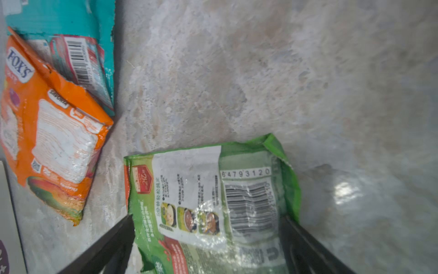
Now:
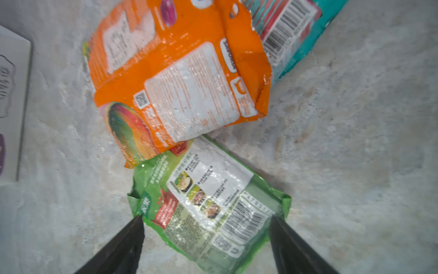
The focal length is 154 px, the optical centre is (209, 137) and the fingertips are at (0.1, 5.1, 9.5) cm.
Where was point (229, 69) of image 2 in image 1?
[63, 107]
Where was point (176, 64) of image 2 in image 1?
[39, 126]
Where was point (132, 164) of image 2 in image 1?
[73, 220]
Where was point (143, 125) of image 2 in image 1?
[51, 184]
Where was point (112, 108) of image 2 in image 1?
[29, 184]
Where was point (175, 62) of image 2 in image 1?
[37, 125]
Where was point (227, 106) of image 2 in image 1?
[80, 133]
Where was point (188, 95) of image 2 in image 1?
[59, 142]
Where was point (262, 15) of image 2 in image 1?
[64, 64]
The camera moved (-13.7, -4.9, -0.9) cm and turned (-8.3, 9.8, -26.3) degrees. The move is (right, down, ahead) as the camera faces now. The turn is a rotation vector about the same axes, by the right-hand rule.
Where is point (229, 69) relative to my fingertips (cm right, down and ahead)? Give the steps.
In image 1: (63, 107)
Lens distortion: small
With the camera's turn undone = (63, 107) rotated by (8.3, -9.8, 26.3) degrees = (33, -14)
Parallax in x = 33 - 229 = -196 px
Pixels from centre = 33 - 209 = -176 px
Depth = (focal length * move right - pixels from centre * move ahead) / parallax = (154 * (-13.7) - (-176) * (-0.9)) / (-196) = (-2109.8 - 158.4) / (-196) = -2268.2 / (-196) = 11.6 cm
Right of the camera ≈ 1.5 cm
Down from the camera ≈ -4.7 cm
Offset = (right, down, depth) - fingertips = (1.5, -4.7, 11.6) - (0.1, 5.1, 9.5) = (1.4, -9.8, 2.1) cm
Between the fingers? no
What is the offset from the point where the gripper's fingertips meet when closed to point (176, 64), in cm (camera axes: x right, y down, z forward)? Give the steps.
In image 1: (39, 126)
Lens distortion: small
With the camera's turn undone = (39, 126) rotated by (8.3, -9.8, 26.3) degrees = (-11, -9)
Parallax in x = -11 - 176 = -187 px
Pixels from centre = -11 - 209 = -220 px
Depth = (focal length * move right - pixels from centre * move ahead) / parallax = (154 * (-13.7) - (-220) * (-0.9)) / (-187) = (-2109.8 - 198) / (-187) = -2307.8 / (-187) = 12.3 cm
Right of the camera ≈ -2.6 cm
Down from the camera ≈ -5.5 cm
Offset = (right, down, depth) - fingertips = (-2.6, -5.5, 12.3) - (0.1, 5.1, 9.5) = (-2.7, -10.6, 2.8) cm
Between the fingers? no
